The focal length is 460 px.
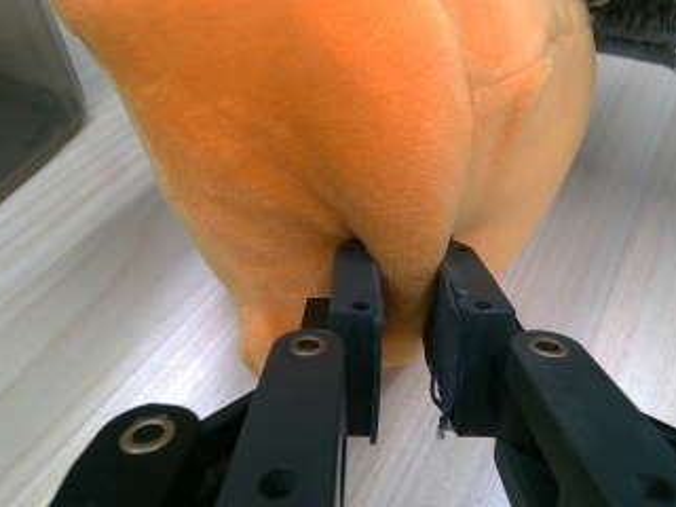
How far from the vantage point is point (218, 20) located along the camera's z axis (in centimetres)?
7.4

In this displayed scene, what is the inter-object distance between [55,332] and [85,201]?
57 mm

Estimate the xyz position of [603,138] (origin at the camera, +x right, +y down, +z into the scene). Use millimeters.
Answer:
(124, -54, 207)

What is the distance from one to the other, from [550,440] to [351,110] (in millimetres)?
57

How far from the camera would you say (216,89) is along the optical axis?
3.13 inches

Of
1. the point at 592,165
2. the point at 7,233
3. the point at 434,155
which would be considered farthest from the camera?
the point at 592,165

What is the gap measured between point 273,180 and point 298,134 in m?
0.011

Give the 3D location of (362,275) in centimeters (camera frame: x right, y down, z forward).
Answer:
(0.5, 0.4, 8.5)

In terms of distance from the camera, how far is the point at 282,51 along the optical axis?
0.242 ft

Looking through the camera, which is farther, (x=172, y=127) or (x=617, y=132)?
(x=617, y=132)

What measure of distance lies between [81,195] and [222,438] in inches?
6.18

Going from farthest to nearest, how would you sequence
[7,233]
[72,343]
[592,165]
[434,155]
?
1. [592,165]
2. [7,233]
3. [72,343]
4. [434,155]

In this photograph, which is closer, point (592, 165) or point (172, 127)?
point (172, 127)

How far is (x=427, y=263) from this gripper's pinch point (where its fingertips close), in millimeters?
24

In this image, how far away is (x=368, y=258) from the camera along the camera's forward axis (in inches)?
3.59

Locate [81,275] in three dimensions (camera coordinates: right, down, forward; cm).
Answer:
(-9.0, 0.8, 16.4)

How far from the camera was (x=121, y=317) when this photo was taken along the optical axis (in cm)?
15.4

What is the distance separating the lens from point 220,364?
0.145 m

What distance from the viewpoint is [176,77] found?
0.260ft

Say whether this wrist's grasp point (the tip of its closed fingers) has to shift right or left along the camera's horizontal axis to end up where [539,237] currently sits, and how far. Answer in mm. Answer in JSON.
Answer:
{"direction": "right", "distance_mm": 62}

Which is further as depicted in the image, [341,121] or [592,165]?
[592,165]

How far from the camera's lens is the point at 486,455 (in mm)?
128

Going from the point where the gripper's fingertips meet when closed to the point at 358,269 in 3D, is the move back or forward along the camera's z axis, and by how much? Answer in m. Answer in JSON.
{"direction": "back", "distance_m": 0.024}

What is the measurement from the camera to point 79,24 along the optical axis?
0.077 metres

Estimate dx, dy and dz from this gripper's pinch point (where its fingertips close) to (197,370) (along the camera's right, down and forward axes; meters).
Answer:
(-0.059, 0.030, 0.032)

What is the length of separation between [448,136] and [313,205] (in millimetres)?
30

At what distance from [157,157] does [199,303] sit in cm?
7.7
